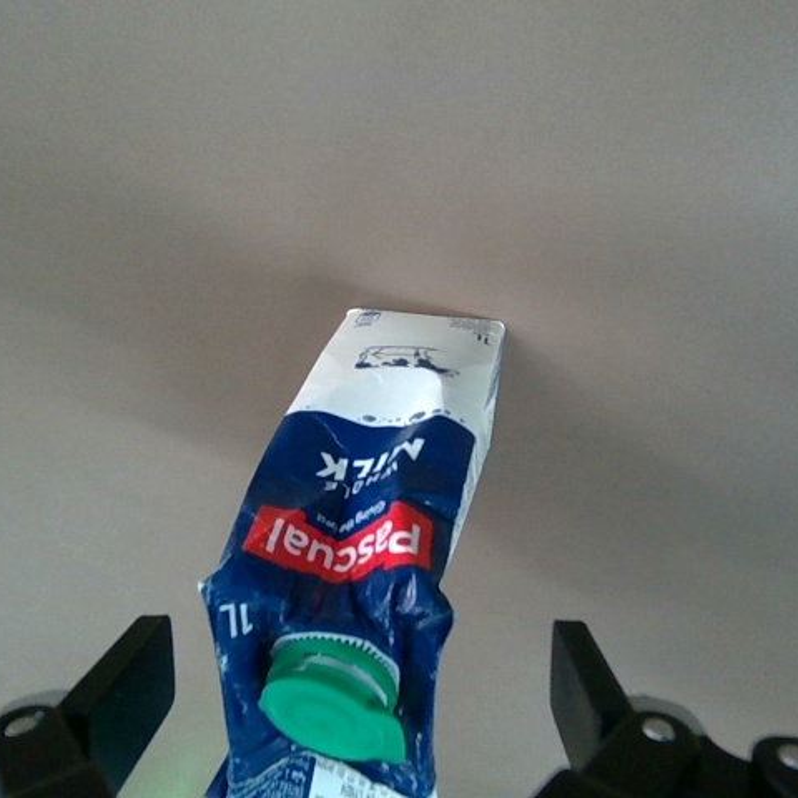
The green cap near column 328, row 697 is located 2.8 centimeters from the end effector's fingertips.
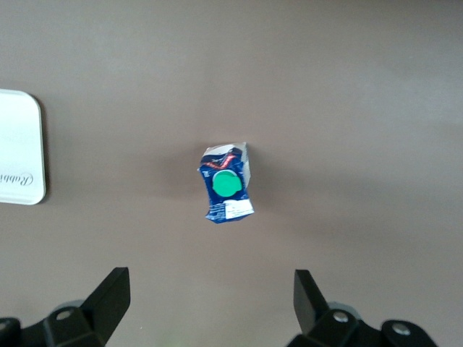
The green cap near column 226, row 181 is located 19.0 centimeters from the end effector's fingertips.
